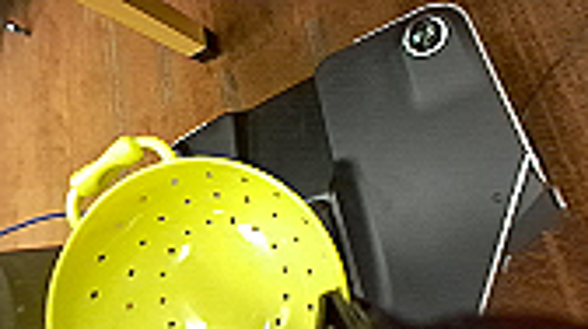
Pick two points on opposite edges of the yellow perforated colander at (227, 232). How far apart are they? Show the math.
Physical size ≈ 11.9 cm
Opposite edges: (75, 232), (323, 232)
Apparent size = 323 - 75 = 248 px
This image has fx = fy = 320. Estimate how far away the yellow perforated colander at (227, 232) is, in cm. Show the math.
Depth = focal length * physical size / apparent size = 320 * 11.9 / 248 = 15.4 cm
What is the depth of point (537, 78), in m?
0.619
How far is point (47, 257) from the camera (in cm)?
16.6
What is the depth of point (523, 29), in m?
0.631
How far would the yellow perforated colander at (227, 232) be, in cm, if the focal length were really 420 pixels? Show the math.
Depth = focal length * physical size / apparent size = 420 * 11.9 / 248 = 20.2 cm
